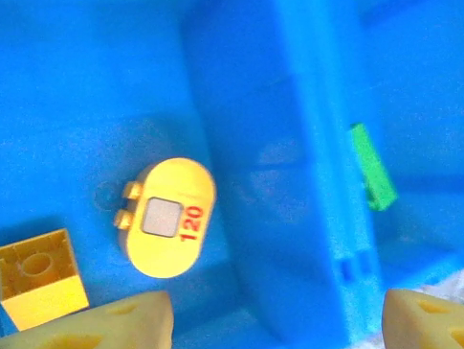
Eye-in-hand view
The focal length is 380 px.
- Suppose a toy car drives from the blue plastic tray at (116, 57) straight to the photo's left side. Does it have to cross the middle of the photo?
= no
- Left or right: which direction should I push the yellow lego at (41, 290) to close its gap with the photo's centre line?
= right
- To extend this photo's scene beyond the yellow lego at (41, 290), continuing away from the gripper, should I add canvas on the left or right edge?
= left
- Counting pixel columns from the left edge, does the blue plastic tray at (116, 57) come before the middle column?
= yes
